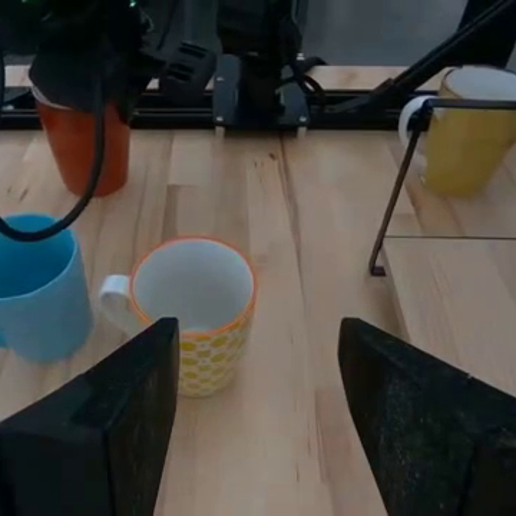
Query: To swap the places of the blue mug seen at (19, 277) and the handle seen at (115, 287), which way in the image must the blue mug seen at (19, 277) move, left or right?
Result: right
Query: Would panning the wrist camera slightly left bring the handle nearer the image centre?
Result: yes
